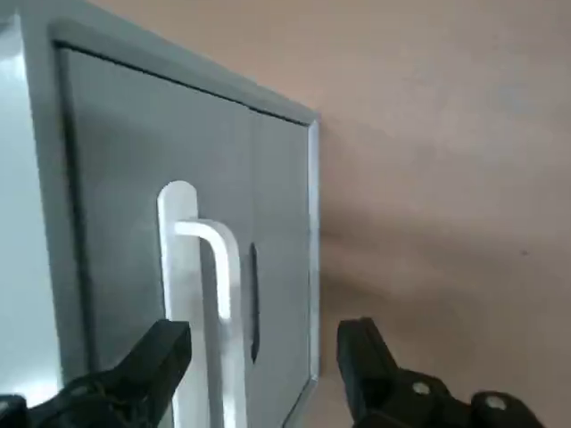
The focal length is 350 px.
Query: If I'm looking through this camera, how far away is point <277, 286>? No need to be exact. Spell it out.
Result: thirty-three centimetres
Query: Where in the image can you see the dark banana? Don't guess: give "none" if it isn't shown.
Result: none
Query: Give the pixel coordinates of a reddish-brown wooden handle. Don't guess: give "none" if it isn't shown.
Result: none
